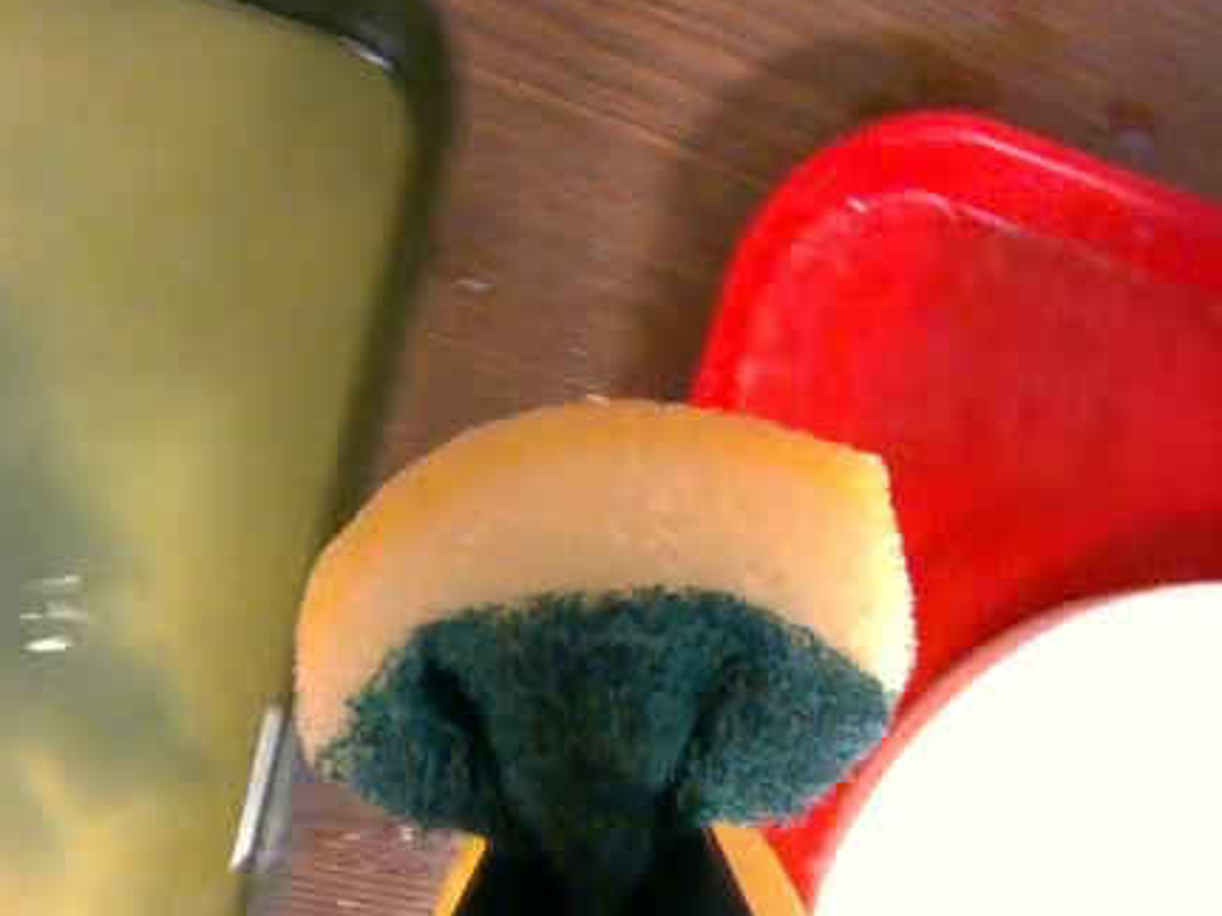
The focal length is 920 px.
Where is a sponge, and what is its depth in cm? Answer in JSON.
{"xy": [605, 630], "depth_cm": 6.9}
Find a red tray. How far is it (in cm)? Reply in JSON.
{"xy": [1161, 395], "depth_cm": 22.8}
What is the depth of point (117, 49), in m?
0.172
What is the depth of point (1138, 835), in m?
0.242
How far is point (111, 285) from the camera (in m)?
0.179
